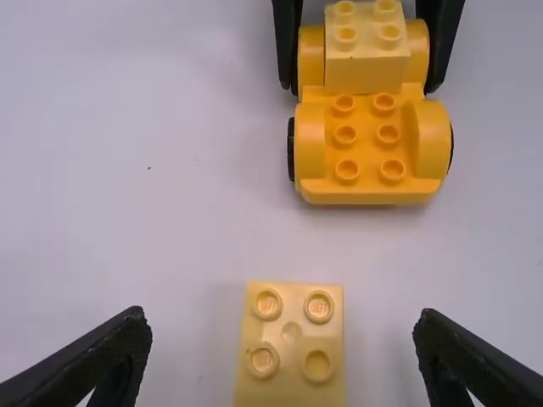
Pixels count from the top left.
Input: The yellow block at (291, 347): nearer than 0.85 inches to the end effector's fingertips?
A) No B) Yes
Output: B) Yes
